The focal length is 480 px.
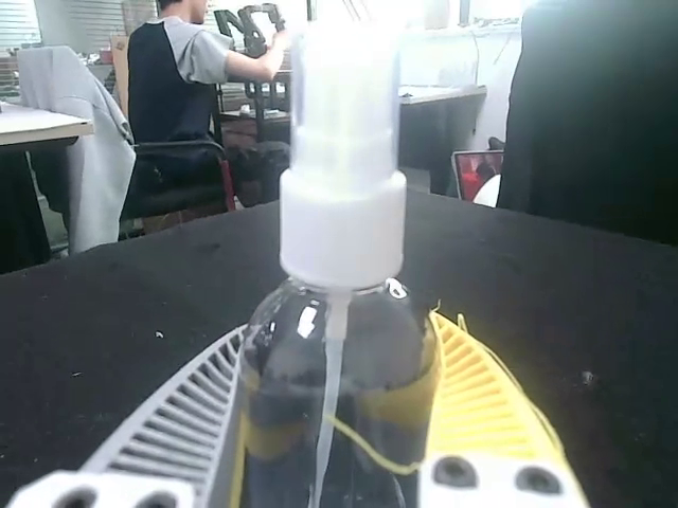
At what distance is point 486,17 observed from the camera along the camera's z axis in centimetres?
216.5

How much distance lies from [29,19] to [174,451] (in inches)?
109.81

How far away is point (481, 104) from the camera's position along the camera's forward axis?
2.147 m

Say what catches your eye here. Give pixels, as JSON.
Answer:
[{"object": "held bottle", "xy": [339, 370]}]

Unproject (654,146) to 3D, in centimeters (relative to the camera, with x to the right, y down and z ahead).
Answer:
(32.6, -10.1, 48.0)

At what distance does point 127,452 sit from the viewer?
0.081 m

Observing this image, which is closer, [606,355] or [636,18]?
[606,355]

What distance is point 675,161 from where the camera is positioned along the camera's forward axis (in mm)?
469

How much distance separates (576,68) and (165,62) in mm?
1366

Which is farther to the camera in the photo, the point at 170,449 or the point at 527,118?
the point at 527,118

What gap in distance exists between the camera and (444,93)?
201.8cm

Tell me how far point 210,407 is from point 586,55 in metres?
0.555

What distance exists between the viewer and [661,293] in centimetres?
29.0

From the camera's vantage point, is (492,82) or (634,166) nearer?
(634,166)

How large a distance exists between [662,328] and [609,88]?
33.6cm

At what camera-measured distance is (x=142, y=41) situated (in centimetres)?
156.3

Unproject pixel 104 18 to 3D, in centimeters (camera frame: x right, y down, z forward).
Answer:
(-108.4, -112.3, 236.5)

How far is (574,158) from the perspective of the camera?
54.2 centimetres
